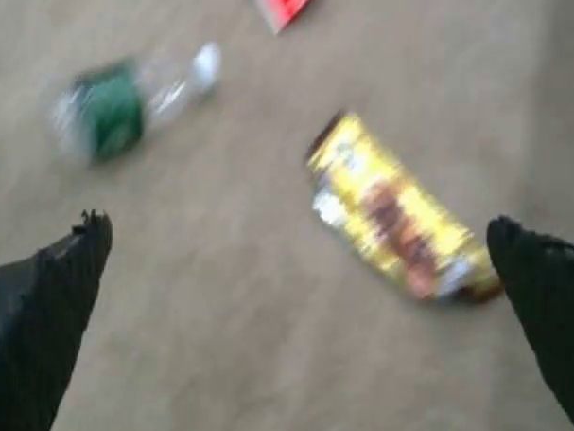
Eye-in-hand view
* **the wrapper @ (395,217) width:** 0.084 m
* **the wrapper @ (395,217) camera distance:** 0.430 m
